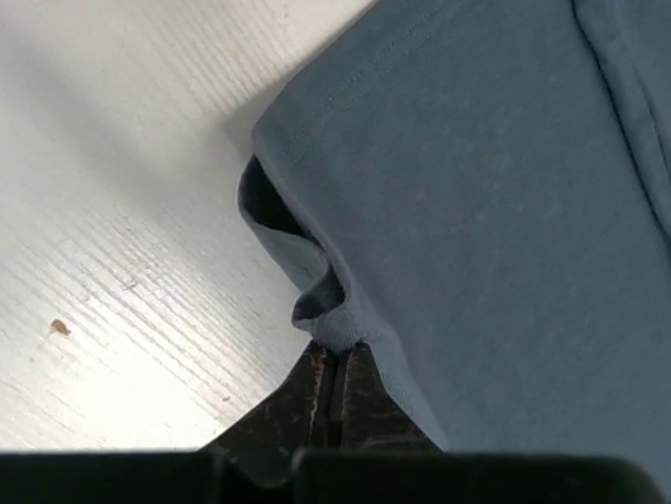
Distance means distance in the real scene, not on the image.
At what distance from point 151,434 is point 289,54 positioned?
160 mm

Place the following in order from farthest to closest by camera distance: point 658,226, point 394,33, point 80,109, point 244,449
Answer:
point 658,226 → point 394,33 → point 80,109 → point 244,449

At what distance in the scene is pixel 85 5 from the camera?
0.621 feet

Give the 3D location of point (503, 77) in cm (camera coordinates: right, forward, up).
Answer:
(6.8, 23.9, 7.0)

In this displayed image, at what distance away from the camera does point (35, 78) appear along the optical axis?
191mm

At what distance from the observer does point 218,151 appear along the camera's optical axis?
8.51 inches

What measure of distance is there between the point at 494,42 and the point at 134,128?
0.139 metres

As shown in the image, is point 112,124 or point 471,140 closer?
point 112,124

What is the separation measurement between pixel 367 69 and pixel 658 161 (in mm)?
155

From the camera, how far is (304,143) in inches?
8.72

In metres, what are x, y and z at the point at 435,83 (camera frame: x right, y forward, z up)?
(0.039, 0.232, 0.065)

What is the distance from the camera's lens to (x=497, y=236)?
0.820 ft

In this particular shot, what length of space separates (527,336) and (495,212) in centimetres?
6.2

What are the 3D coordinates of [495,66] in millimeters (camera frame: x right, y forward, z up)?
(64, 237, 74)

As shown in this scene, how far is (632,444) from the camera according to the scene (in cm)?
33.2

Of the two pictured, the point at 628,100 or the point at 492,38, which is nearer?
the point at 492,38

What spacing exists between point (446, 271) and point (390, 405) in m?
0.155

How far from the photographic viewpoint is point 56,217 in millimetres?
206

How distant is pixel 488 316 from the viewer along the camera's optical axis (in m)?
0.257

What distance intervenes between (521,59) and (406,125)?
0.056 m

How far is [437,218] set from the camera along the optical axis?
24.3cm

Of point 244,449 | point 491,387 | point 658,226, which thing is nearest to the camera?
point 244,449

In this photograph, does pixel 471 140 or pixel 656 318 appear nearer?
pixel 471 140
